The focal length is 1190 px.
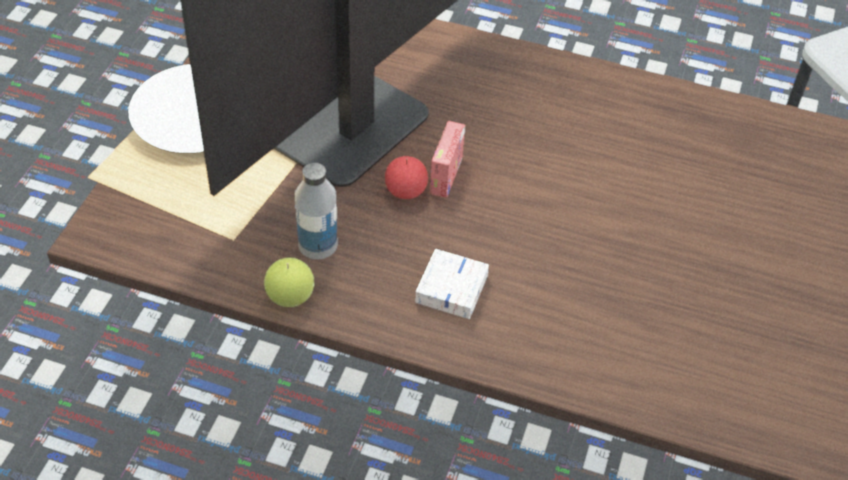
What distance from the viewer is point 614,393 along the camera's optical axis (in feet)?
5.027

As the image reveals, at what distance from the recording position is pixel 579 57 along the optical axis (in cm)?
195.5

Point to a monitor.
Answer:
[296,76]

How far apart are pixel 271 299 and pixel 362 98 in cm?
35.5

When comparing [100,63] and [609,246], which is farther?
[100,63]

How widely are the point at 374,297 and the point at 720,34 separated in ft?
6.482

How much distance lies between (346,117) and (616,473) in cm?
101.9

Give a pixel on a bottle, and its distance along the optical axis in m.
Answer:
(316,213), 1.587 m

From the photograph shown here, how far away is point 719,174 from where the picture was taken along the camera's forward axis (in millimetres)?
1792

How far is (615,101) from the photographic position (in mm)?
1889

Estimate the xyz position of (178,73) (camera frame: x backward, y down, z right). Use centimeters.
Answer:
(-186.8, -26.2, -38.6)

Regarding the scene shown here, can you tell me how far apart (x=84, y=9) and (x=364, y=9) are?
6.045ft

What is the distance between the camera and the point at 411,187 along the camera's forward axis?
5.580 feet

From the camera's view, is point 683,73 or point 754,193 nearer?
point 754,193

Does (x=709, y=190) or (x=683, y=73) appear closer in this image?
(x=709, y=190)

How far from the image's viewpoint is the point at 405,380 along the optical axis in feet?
8.199

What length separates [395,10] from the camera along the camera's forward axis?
176.1 centimetres

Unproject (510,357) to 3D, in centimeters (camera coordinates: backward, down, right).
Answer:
(-156.3, 15.5, 11.4)

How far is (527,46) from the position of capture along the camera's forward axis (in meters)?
1.968
